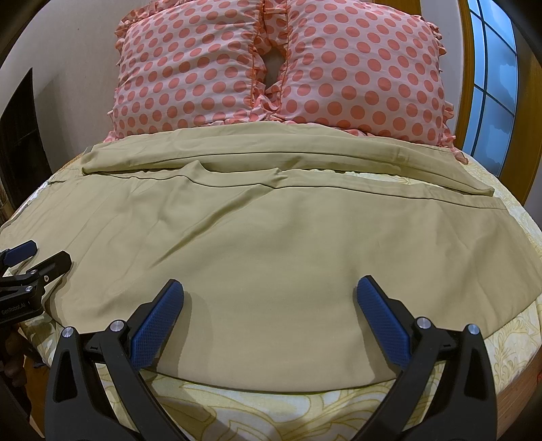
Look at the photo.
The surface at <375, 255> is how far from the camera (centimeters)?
That's 12.9 cm.
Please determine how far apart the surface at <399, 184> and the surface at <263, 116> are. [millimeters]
Best guess: 302 mm.
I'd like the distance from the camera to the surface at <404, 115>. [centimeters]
Somewhere near 31.0 cm.
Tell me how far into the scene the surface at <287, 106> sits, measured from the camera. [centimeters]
The camera is 38.6 cm from the surface at <287, 106>.
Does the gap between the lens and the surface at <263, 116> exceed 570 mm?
no
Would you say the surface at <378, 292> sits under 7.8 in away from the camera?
yes
